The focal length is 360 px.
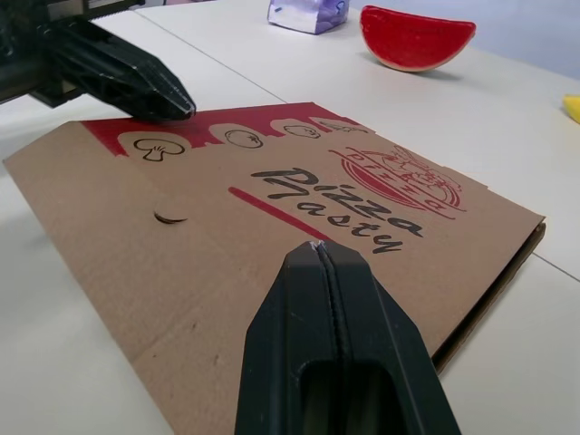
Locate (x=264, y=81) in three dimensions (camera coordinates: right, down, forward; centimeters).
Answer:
(-3.3, -16.3, 42.5)

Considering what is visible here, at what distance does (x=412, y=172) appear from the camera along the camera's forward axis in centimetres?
21.5

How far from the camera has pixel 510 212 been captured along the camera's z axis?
8.04 inches

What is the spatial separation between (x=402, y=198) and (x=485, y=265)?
0.166ft

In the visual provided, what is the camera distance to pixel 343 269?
77mm

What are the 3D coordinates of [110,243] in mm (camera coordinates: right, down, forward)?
(-61, 9, 119)

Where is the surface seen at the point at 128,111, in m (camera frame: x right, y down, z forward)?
(-0.088, -0.057, 0.190)

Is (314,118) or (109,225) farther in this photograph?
(314,118)

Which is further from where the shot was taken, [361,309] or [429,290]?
[429,290]

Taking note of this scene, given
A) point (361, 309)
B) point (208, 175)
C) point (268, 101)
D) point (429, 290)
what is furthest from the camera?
point (268, 101)

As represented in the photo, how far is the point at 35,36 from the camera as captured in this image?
0.177m

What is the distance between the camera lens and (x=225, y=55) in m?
0.482

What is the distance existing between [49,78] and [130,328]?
165 mm

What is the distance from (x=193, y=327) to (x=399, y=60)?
46.7 cm

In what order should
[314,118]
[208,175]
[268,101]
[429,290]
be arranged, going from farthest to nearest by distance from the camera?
[268,101]
[314,118]
[208,175]
[429,290]

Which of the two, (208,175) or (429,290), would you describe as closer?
(429,290)

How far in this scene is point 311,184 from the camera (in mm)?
172

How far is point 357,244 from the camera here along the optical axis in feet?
0.450

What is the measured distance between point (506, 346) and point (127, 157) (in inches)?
8.16

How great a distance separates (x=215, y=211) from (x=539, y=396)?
0.171 meters

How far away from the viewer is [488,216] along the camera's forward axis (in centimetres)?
19.6

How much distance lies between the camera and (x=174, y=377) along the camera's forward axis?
0.293ft

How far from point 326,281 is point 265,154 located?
12.6 cm
